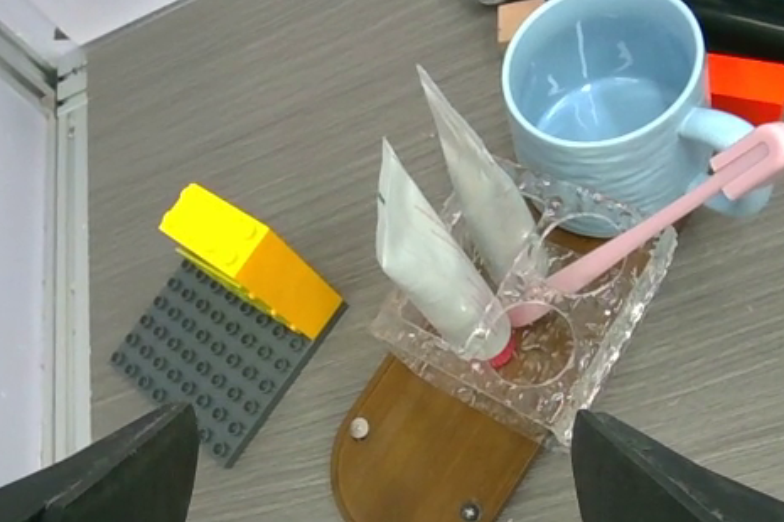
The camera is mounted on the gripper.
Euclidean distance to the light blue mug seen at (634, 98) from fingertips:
12.8 in
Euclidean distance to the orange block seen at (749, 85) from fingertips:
13.9 in
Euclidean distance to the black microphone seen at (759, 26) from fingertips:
14.8 in
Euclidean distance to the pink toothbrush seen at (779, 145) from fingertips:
6.3 in
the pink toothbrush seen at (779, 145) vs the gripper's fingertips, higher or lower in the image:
higher
